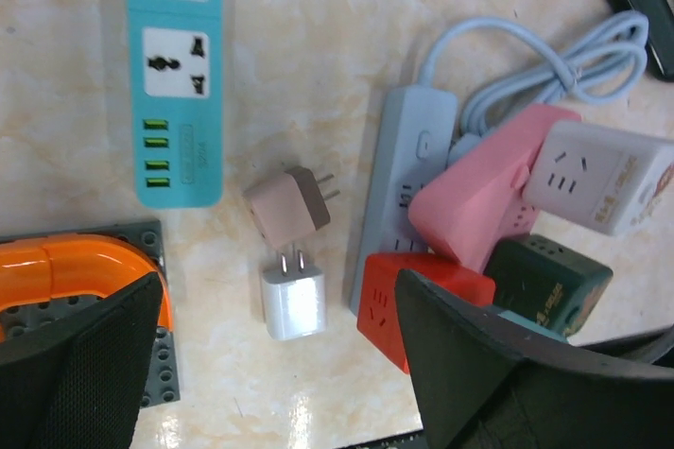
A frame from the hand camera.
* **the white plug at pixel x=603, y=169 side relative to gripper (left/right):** right
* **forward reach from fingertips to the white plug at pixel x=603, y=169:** 9.4 cm
